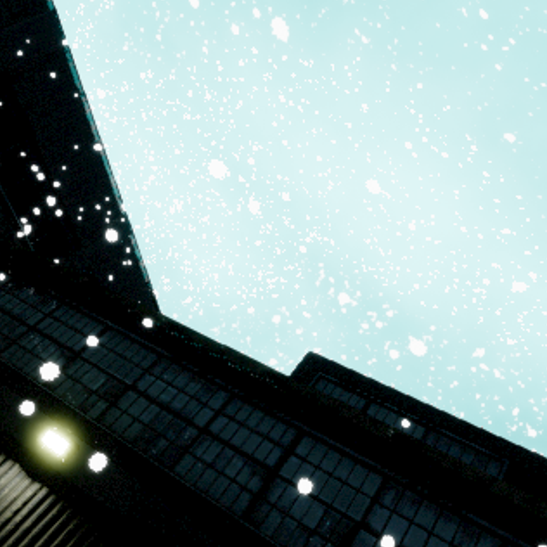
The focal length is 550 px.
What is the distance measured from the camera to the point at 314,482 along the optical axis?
6.95 metres

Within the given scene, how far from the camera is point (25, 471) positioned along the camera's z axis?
24.1 feet

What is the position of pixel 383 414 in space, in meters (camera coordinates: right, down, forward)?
(2.18, 2.80, 11.00)

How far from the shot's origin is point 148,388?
8.32 meters

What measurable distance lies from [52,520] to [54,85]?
1579cm

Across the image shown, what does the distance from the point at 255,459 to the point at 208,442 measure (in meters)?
0.71

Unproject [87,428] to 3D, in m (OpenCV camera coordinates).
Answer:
(-2.59, 2.15, 7.74)

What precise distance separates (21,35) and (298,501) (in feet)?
53.9

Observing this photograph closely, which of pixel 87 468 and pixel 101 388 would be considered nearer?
pixel 87 468

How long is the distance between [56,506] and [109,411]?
150 centimetres

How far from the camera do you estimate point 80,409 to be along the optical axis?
8.17 m

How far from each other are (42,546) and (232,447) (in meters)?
2.50

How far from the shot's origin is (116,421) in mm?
7943

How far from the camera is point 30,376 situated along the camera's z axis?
8750 millimetres

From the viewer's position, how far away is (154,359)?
8732 mm

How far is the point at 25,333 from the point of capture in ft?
31.1

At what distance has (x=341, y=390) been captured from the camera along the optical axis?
37.9 ft

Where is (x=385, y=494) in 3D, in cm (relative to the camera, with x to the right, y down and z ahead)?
(136, 268, 673)

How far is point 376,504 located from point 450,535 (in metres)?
0.89
